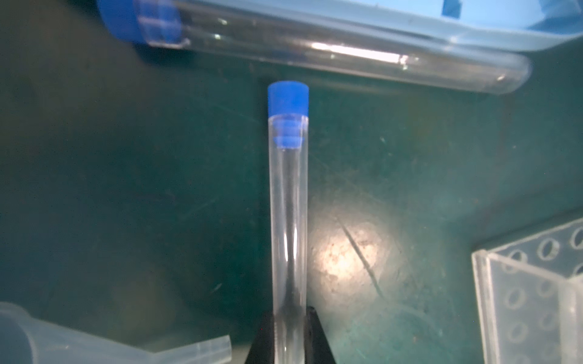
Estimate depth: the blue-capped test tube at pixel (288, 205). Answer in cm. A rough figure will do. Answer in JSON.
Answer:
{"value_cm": 9}
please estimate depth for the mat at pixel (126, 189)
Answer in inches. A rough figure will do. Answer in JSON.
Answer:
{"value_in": 3}
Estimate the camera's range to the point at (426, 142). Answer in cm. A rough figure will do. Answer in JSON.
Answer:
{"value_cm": 9}
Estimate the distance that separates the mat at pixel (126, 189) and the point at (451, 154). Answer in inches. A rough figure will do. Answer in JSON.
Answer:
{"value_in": 6}
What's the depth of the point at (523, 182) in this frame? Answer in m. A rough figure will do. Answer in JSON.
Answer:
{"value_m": 0.10}
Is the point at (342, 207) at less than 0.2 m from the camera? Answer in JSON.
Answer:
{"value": true}
